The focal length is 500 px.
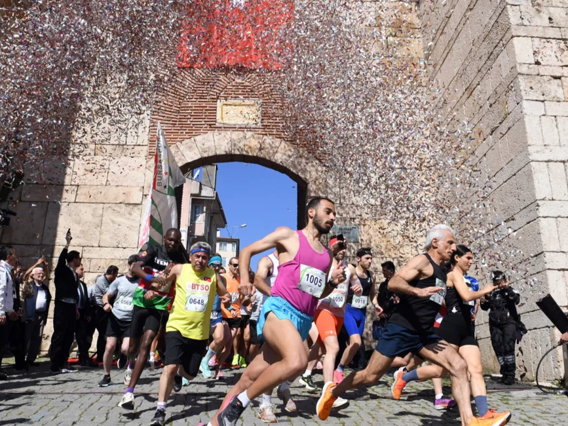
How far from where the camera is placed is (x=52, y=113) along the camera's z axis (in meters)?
9.84

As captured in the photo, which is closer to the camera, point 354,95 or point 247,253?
point 247,253

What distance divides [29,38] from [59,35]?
1.70ft

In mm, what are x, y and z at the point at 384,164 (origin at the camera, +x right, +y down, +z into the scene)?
(1976, -945, 9930)

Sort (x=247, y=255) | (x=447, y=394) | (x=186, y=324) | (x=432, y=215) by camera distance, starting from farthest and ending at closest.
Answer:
(x=432, y=215), (x=447, y=394), (x=186, y=324), (x=247, y=255)

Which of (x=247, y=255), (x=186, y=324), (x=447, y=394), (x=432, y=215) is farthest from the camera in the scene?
(x=432, y=215)

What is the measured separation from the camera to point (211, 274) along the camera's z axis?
4.68m

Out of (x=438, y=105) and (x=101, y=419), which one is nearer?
(x=101, y=419)

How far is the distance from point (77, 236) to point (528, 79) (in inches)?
339

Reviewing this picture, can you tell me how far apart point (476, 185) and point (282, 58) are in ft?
16.0

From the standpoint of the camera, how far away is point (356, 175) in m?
10.2

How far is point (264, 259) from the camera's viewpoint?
447 centimetres

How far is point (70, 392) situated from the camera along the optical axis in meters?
5.32

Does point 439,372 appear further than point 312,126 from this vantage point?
No

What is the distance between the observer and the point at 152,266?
5229 mm

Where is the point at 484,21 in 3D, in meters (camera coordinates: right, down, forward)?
(3.41, -3.26, 8.65)

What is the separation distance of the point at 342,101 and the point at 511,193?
3884 mm

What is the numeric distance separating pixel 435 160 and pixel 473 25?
2.48 m

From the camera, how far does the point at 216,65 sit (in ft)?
36.6

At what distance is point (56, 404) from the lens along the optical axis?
15.2 feet

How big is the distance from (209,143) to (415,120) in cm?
433

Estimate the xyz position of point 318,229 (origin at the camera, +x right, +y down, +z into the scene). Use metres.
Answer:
(0.25, 0.12, 3.67)

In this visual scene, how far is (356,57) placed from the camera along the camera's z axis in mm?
10609
